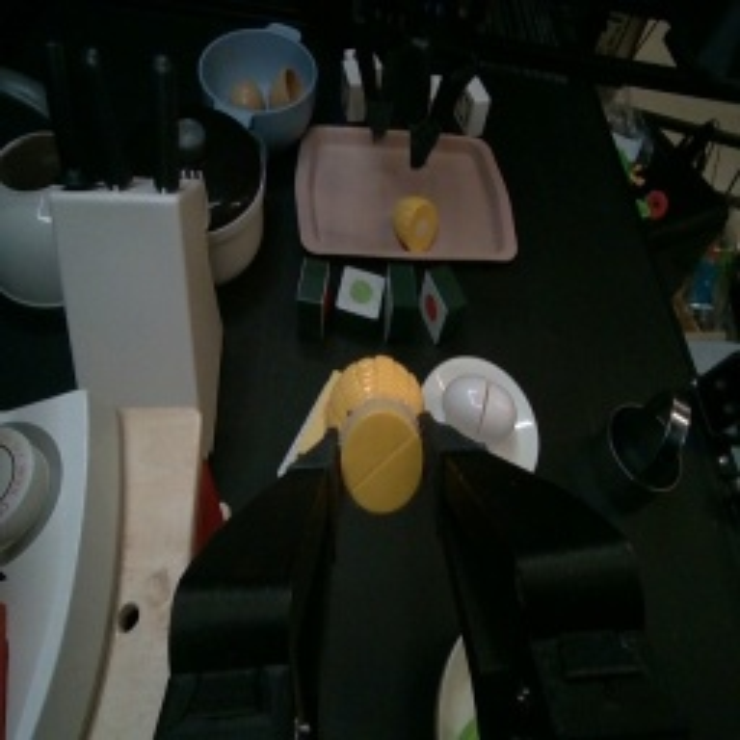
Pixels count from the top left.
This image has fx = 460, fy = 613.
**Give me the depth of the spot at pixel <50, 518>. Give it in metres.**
0.177 m.

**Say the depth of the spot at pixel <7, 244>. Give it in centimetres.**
34.3 cm.

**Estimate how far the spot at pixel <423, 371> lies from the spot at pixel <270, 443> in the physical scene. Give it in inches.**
5.5 in.

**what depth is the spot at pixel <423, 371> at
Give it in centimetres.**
40.3 cm.

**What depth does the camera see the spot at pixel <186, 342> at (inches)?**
11.2 in.

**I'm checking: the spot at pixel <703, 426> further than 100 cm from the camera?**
No.

